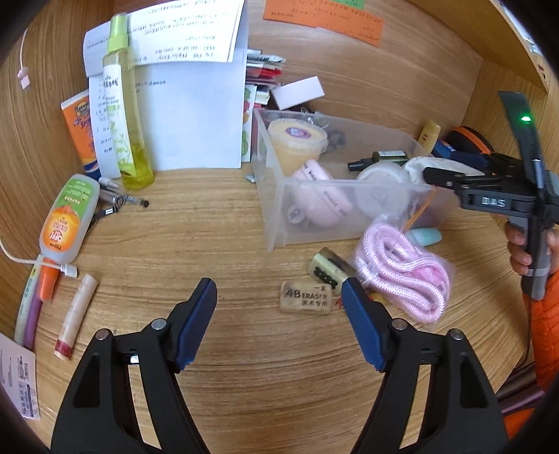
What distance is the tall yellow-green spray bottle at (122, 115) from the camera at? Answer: 15.7 centimeters
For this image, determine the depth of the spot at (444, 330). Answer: 14.6 centimeters
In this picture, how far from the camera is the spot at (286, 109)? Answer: 27.7 centimeters
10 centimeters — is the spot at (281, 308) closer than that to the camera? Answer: no
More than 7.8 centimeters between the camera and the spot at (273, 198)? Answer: yes
